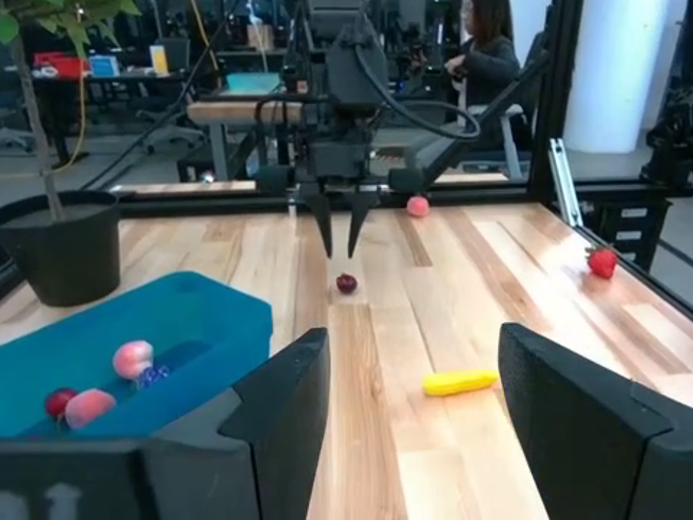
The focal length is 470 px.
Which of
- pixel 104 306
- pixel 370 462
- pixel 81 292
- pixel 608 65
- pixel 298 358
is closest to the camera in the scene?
pixel 298 358

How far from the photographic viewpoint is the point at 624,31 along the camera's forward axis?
3946 mm

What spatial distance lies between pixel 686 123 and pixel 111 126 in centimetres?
475.8

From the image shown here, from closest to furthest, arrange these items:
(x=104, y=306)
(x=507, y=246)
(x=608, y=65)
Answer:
(x=104, y=306)
(x=507, y=246)
(x=608, y=65)

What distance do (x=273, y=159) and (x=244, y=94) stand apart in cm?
106.3

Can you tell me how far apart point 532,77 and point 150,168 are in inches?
142.78

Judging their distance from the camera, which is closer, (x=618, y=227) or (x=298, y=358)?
(x=298, y=358)

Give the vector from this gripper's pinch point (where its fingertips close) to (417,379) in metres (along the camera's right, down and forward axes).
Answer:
(0.046, 0.082, 0.288)

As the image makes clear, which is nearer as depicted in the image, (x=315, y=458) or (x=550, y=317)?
(x=315, y=458)

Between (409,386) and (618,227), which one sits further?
(618,227)

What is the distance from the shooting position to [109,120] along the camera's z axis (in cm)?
446.8

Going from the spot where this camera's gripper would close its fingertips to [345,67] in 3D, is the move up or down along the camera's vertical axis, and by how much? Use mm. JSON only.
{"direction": "up", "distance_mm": 202}

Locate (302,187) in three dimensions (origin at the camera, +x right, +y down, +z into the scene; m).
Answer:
(-0.048, -0.081, 0.524)

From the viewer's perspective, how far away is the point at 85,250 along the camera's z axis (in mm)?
498

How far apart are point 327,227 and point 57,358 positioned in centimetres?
28.9

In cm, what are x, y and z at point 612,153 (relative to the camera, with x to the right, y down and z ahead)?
(262.5, -104.5, 446.6)

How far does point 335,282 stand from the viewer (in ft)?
1.84

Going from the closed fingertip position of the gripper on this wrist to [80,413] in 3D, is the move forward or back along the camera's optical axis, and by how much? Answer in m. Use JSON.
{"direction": "forward", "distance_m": 0.224}

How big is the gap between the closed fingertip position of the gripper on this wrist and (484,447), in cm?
26.2

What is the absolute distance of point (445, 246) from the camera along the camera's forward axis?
0.65 meters

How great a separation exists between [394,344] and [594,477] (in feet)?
1.25

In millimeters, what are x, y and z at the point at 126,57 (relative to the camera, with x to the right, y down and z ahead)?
(-1759, -1624, 3820)

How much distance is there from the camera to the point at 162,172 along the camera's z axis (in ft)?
12.15

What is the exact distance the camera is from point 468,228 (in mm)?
706

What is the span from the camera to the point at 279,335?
0.46 m

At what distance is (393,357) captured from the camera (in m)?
0.42

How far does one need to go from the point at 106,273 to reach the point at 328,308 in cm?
25.3
